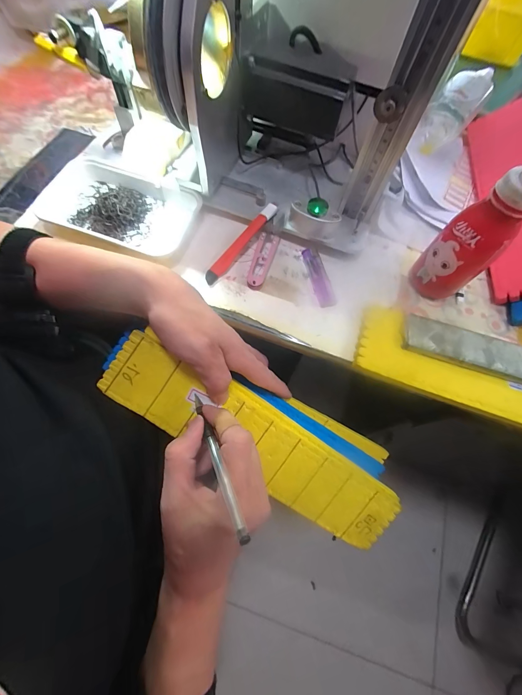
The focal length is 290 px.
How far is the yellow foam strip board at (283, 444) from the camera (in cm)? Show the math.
Edges: (118, 341), (397, 514)
Actual size ≈ 34.2 cm
Apparent size = √((397 - 118)² + (514 - 341)²) = 328 px
Distance = focal length · actual size / apparent size = 290 · 34.2 / 328 = 30.2 cm
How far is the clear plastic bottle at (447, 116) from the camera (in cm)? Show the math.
Edges: (491, 67), (421, 153)
Actual size ≈ 16.1 cm
Apparent size = √((491 - 421)² + (153 - 67)²) = 111 px
Distance = focal length · actual size / apparent size = 290 · 16.1 / 111 = 42.1 cm
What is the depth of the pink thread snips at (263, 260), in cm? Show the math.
Edges: (271, 233), (252, 289)
Actual size ≈ 6.8 cm
Apparent size = √((271 - 252)² + (289 - 233)²) = 59 px
Distance = focal length · actual size / apparent size = 290 · 6.8 / 59 = 33.4 cm
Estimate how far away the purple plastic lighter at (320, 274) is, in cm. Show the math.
Edges: (308, 248), (329, 307)
Actual size ≈ 7.2 cm
Apparent size = √((329 - 308)² + (307 - 248)²) = 63 px
Distance = focal length · actual size / apparent size = 290 · 7.2 / 63 = 33.1 cm
